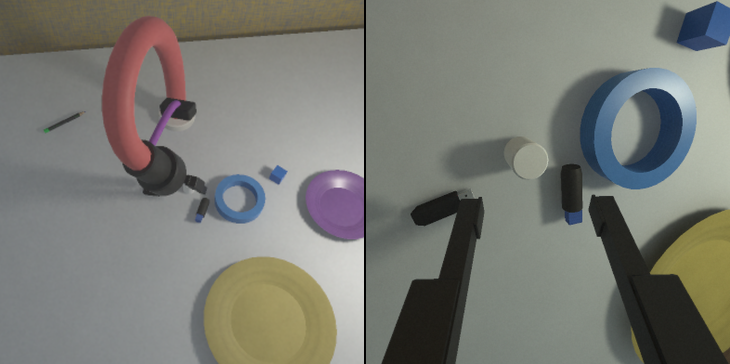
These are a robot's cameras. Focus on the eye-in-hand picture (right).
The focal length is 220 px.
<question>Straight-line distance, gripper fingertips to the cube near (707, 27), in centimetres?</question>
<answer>20.6 centimetres</answer>
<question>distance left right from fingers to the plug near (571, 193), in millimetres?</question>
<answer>right by 35 millimetres</answer>
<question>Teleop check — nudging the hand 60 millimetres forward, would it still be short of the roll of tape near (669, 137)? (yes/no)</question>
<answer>yes</answer>
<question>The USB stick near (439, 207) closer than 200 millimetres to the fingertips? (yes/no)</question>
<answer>yes</answer>
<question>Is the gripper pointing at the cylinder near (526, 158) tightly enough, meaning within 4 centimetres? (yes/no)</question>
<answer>yes</answer>
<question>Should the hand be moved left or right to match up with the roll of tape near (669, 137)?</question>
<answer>right</answer>
